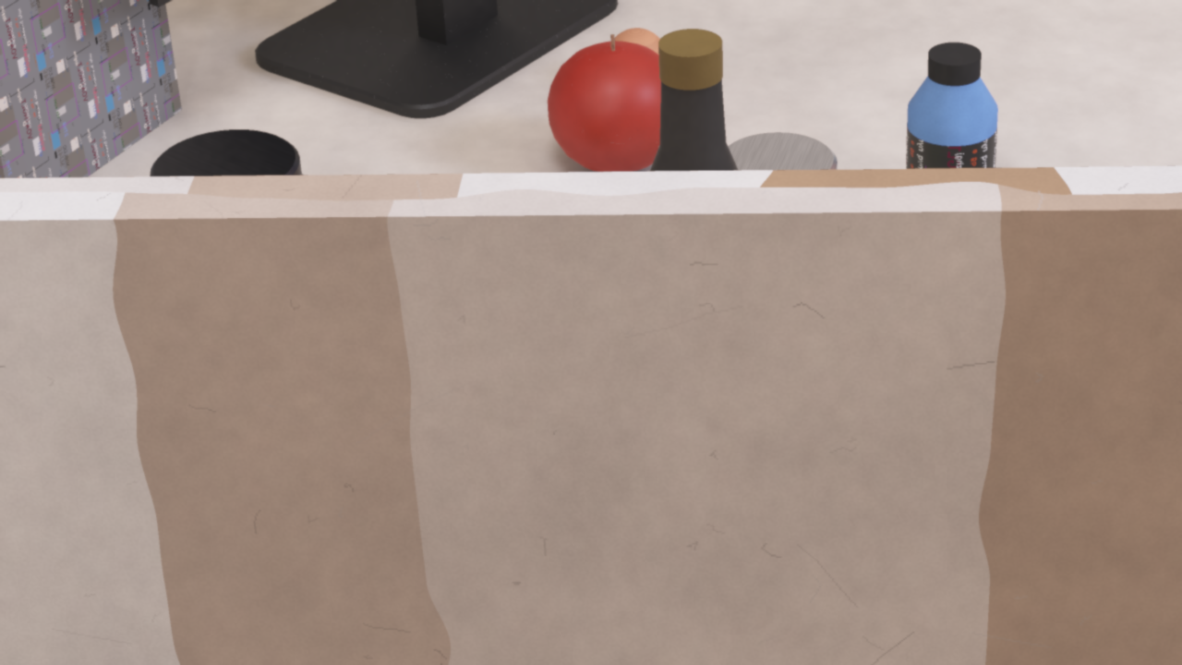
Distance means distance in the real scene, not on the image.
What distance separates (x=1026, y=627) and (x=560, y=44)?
42.94 inches

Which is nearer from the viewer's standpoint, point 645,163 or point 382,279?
point 382,279

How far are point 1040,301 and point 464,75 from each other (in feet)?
3.541

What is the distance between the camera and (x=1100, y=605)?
1.990 ft

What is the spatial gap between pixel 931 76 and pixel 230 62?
526 mm

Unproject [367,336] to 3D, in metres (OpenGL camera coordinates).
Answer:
(-0.053, -0.001, -0.576)

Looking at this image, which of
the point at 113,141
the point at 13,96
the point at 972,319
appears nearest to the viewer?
the point at 972,319

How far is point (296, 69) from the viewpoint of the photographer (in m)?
1.630

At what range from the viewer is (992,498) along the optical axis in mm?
591

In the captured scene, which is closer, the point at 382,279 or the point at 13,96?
the point at 382,279

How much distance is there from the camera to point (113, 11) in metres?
1.520

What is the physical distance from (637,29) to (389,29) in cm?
19.0

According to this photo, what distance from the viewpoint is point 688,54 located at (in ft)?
3.690

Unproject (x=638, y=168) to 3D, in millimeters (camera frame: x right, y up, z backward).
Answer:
(29, 100, -1491)

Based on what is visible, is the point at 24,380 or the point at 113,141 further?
the point at 113,141

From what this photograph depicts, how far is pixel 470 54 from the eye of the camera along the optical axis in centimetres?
163.6

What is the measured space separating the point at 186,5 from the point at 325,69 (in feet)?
0.577

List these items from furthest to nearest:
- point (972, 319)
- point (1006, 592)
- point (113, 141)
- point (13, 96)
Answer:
point (113, 141), point (13, 96), point (1006, 592), point (972, 319)

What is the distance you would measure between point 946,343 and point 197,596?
0.664ft

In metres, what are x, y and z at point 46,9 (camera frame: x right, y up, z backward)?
(-0.327, 0.194, -1.464)

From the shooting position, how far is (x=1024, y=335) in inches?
22.25

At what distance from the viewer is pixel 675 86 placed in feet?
3.715

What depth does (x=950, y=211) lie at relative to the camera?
1.800 feet
